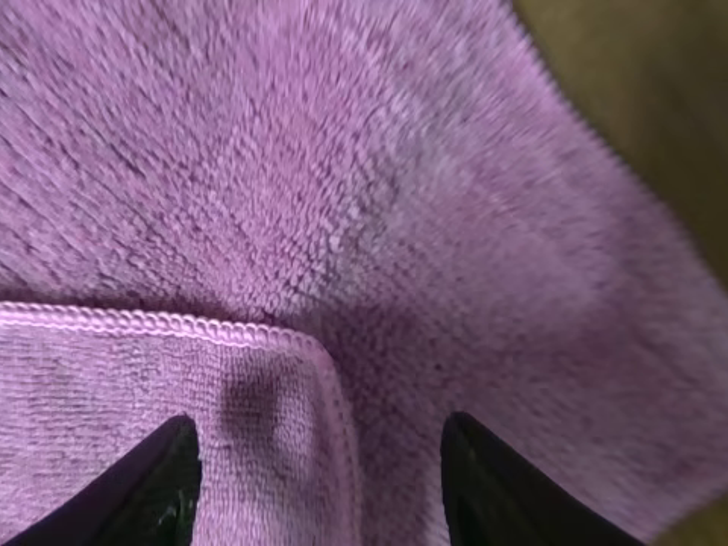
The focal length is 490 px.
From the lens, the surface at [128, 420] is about 11.6 cm away.
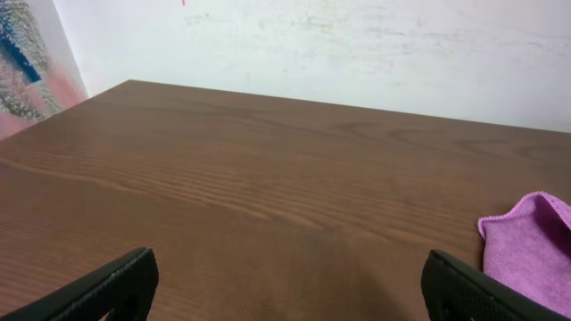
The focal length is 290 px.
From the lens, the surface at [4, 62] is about 64.4 cm away.
